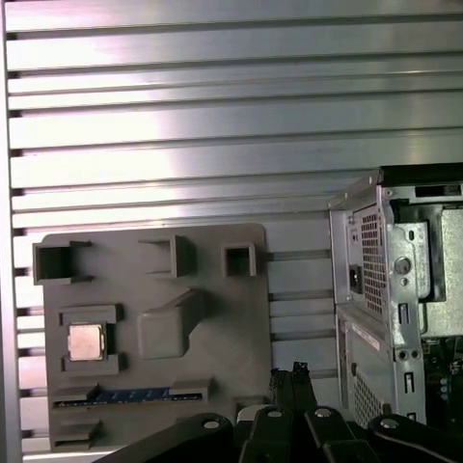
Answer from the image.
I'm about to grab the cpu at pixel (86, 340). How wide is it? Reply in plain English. The width across the cpu at pixel (86, 340) works out to 3.4cm.
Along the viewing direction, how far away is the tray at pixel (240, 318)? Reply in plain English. The tray at pixel (240, 318) sits 37.5cm from the camera.
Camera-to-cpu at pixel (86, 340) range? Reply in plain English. Relative to the camera, the cpu at pixel (86, 340) sits at a depth of 35.6cm.
